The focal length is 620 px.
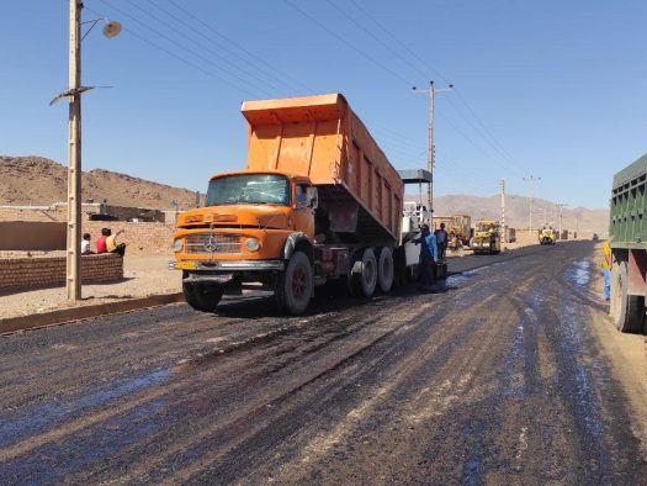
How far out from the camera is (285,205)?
34.6ft

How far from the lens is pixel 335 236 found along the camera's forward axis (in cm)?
1327

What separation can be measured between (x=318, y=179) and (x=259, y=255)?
296cm

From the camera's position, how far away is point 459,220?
46.9m

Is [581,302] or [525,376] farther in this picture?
[581,302]

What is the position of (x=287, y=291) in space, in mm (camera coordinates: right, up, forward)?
(-595, -806, 10174)

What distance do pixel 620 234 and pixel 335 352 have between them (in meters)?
5.32

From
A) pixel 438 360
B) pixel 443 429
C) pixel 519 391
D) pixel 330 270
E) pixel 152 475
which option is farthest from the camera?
pixel 330 270

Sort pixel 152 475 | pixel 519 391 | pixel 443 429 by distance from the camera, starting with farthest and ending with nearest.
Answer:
pixel 519 391 → pixel 443 429 → pixel 152 475

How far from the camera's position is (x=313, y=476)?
361 cm

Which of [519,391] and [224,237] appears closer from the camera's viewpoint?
[519,391]

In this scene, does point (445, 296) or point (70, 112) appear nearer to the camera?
point (70, 112)

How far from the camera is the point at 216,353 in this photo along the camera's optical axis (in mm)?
7140

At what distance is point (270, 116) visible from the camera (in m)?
12.6

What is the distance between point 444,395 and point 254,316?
17.7 ft

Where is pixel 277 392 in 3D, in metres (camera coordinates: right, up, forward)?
(-0.40, -1.32, 5.43)

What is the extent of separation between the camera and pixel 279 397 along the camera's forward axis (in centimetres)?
527

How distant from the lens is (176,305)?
1203 cm

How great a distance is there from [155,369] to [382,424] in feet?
8.99

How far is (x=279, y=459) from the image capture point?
387 cm

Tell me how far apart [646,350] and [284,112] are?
779cm

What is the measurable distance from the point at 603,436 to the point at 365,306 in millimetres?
7576

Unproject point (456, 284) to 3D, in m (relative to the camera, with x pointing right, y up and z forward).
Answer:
(3.71, -1.15, 17.31)
